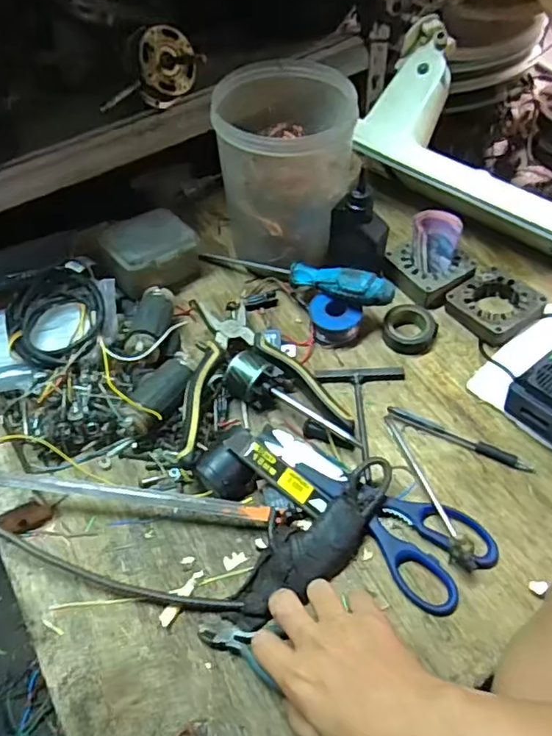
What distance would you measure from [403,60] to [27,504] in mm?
632

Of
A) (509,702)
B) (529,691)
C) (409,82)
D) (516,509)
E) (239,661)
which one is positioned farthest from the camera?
(409,82)

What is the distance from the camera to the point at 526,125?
2.922 ft

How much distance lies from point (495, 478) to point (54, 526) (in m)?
0.391

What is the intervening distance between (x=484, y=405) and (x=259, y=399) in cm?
21.3

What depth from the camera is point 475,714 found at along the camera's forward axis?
0.318 metres

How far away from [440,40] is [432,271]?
0.276 meters

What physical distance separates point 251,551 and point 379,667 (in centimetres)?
15.5

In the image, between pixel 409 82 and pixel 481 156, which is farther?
pixel 481 156

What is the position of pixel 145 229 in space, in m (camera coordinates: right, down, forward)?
(-0.137, -0.147, 0.614)

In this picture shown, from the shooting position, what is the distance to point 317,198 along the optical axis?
58.8cm

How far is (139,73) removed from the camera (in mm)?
646

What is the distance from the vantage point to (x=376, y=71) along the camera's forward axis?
819 millimetres

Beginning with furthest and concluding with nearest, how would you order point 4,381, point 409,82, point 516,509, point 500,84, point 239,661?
point 500,84 → point 409,82 → point 4,381 → point 516,509 → point 239,661

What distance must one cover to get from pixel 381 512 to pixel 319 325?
0.660 feet

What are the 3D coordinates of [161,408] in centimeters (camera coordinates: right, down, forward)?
(-10.5, 3.7, 52.8)

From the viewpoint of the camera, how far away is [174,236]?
24.21 inches

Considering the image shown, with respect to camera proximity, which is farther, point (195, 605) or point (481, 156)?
point (481, 156)

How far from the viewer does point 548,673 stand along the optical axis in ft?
1.166

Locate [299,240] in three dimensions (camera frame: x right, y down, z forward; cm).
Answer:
(2.5, -13.6, 61.6)

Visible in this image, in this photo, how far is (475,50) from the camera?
0.853 metres

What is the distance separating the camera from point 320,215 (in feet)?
1.968

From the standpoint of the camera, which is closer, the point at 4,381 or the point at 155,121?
the point at 4,381
